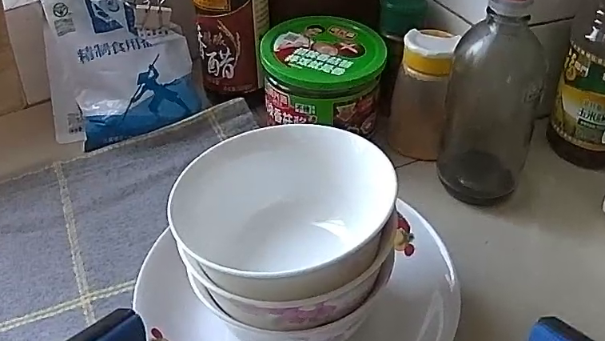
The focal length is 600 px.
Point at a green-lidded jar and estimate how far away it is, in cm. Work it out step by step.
Location: (321, 63)
Edge pixels: (261, 63), (379, 80)
Size in the image = sqrt((379 - 261)^2 + (80 - 63)^2) = 119 px
Actual size: about 10.0 cm
Depth = focal length * actual size / size in the image = 600 * 10.0 / 119 = 50.4 cm
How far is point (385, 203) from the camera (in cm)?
31.8
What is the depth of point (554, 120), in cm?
52.9
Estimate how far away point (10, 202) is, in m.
0.461
